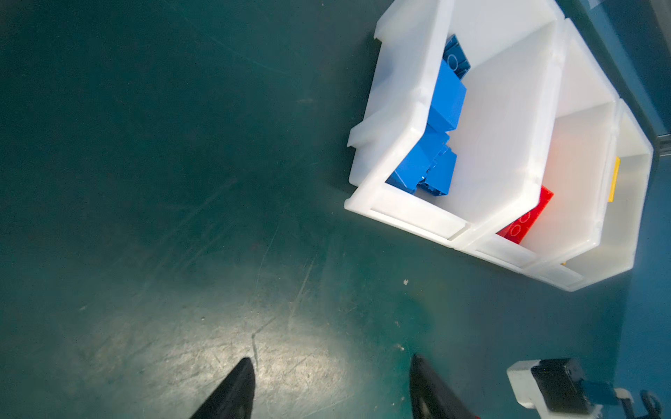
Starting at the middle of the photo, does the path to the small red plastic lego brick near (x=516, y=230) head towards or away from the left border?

Away from.

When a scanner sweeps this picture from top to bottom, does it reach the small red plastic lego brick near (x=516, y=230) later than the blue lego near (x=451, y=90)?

Yes.

